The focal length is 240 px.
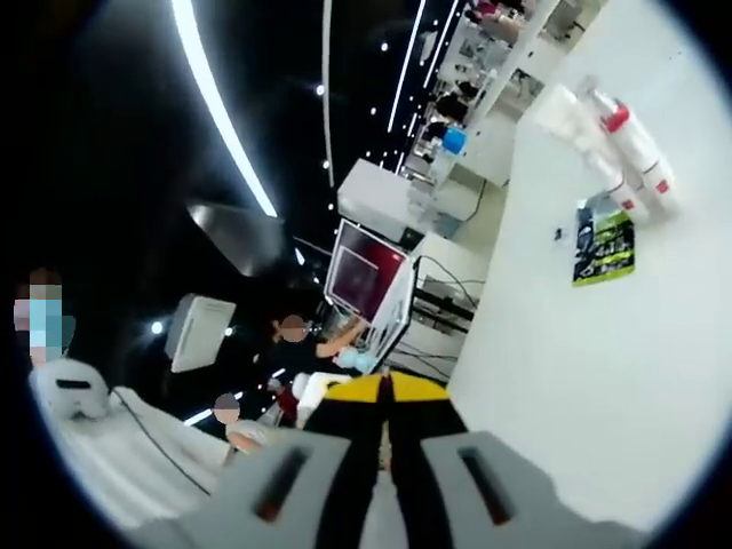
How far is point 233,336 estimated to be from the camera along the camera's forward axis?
3.227 metres

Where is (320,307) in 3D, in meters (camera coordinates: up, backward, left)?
(-0.781, -4.696, 1.260)

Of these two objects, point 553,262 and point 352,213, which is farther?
point 352,213

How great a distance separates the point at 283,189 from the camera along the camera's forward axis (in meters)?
3.316

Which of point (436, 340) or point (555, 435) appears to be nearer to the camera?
point (555, 435)

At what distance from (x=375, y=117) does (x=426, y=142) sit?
4.095ft

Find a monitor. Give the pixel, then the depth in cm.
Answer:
(367, 275), 78.6 cm

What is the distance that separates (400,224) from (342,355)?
4.094 meters

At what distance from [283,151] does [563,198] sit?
333.1 cm

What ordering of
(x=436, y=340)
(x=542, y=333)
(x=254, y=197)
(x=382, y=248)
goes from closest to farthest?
(x=542, y=333)
(x=382, y=248)
(x=436, y=340)
(x=254, y=197)

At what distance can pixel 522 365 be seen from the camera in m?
0.306

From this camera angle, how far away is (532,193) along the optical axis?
19.91 inches

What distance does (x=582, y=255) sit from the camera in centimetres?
26.5

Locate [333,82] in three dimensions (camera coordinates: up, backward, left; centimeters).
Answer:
(269.7, -265.3, 72.2)

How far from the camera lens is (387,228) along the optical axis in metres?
4.902

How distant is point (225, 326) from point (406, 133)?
5.391 m

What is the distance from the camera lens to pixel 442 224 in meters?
4.333

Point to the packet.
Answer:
(603, 243)

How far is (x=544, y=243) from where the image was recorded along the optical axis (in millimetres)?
388
